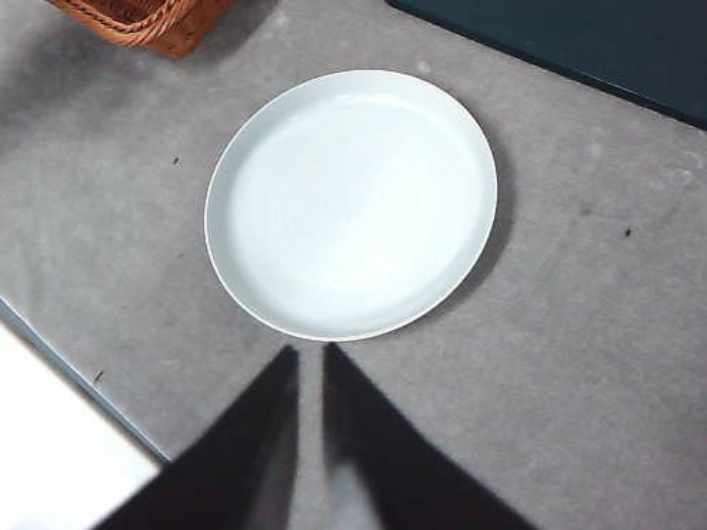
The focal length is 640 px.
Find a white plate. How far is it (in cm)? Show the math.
Location: (352, 199)
Edge pixels: (206, 205), (494, 205)
Span in the image = 494 − 206 = 288 px
Physical span ≈ 18.4 cm
Depth = focal length × physical span / span in the image = 640 × 18.4 / 288 = 40.9 cm
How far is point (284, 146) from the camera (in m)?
0.444
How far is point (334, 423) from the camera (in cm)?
10.3
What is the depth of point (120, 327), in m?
0.427
